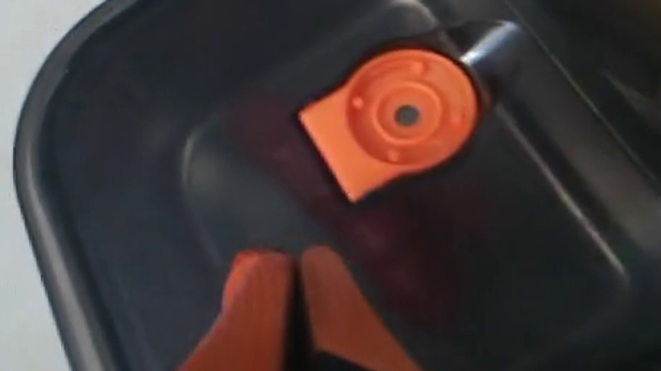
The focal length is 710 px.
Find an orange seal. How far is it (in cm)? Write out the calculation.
Pixel: (404, 111)
Opposite edges: (326, 160), (467, 72)
Apparent size = √((467 − 326)² + (160 − 72)²) = 166 px
Physical size ≈ 3.6 cm
Depth = focal length × physical size ÷ apparent size = 710 × 3.6 ÷ 166 = 15.4 cm
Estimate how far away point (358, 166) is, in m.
0.156
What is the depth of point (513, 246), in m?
0.208
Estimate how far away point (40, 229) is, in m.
0.185
